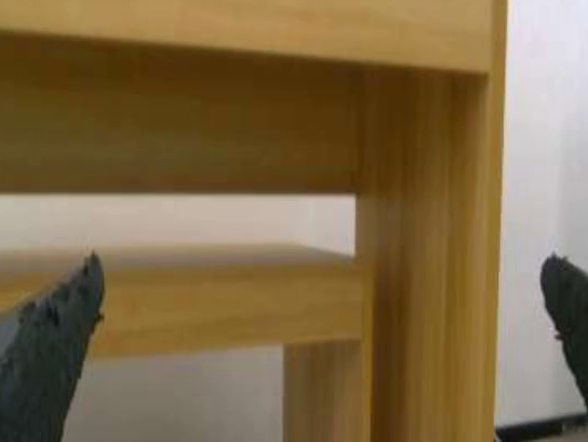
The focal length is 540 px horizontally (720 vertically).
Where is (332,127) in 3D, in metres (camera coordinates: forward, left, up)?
(0.980, -0.068, 0.124)

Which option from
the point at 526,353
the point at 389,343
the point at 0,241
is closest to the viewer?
the point at 389,343

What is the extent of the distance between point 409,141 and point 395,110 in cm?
5.9

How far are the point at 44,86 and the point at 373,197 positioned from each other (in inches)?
20.94

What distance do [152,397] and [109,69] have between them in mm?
566

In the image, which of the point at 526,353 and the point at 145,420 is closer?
the point at 145,420

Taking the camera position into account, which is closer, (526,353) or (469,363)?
(469,363)

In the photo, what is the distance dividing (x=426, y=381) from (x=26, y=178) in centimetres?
64.3

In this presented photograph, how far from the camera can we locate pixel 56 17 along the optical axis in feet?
1.709

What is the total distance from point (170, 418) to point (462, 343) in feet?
2.395

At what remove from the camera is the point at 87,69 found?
2.781ft

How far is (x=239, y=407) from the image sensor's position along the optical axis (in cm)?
123.8

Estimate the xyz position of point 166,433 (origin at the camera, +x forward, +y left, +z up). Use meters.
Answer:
(1.186, 0.286, -0.358)

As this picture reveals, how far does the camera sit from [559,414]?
1.520 meters

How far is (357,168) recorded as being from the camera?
98.2 cm

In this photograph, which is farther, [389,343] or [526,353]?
[526,353]

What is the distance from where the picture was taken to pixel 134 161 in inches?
34.44

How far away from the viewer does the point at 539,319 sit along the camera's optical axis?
4.882 ft

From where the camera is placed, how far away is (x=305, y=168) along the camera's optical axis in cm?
96.8

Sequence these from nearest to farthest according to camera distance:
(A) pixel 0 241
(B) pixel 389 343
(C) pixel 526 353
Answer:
1. (B) pixel 389 343
2. (A) pixel 0 241
3. (C) pixel 526 353

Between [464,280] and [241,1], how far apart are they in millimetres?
373

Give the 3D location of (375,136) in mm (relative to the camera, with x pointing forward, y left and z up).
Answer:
(901, -133, 103)

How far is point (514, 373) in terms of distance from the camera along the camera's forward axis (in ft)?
4.809
